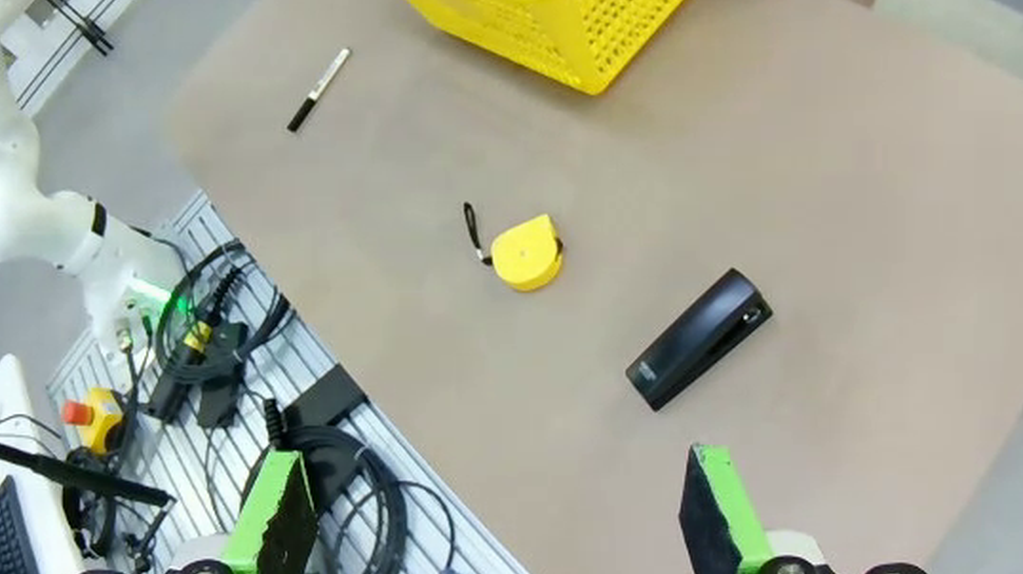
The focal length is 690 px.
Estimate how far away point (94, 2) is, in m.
3.556
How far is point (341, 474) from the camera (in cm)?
74.6
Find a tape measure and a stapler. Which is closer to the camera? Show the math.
Tape measure: at (527, 251), depth ≈ 59.4 cm
Stapler: at (729, 308), depth ≈ 46.7 cm
Comparison: 46.7 < 59.4
Closer: stapler
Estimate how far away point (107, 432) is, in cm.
90.9
